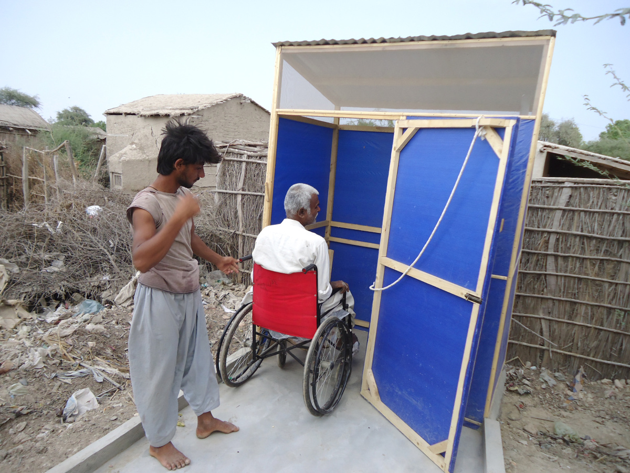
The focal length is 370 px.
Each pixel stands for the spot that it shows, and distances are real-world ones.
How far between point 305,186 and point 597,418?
353cm

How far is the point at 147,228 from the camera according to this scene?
5.92ft

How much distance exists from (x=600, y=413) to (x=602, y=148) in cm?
1313

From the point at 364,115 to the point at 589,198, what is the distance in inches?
105

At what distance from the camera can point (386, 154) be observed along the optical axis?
425cm

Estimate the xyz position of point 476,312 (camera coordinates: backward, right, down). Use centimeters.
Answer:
(-216, 94, 44)

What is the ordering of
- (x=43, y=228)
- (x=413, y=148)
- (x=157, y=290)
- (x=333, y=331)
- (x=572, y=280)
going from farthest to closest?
1. (x=43, y=228)
2. (x=572, y=280)
3. (x=333, y=331)
4. (x=413, y=148)
5. (x=157, y=290)

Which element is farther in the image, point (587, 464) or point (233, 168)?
point (233, 168)

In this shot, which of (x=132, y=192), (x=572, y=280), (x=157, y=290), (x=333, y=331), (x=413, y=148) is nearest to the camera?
(x=157, y=290)

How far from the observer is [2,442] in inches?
93.4

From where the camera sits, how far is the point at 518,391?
3824 mm

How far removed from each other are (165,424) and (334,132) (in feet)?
11.3

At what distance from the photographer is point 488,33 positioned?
8.25 ft

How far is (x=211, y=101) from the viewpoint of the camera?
12867 millimetres

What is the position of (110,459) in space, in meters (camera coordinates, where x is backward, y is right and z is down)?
(-2.30, -1.28, 1.39)

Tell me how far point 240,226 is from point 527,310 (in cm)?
408

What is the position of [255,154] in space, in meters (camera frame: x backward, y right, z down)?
(-5.52, -0.89, -1.23)

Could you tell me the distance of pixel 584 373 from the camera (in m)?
4.11

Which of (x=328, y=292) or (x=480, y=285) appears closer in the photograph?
(x=480, y=285)

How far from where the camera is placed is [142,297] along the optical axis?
2.03m

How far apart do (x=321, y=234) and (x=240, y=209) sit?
173cm

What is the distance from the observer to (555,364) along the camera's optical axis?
4.22 metres
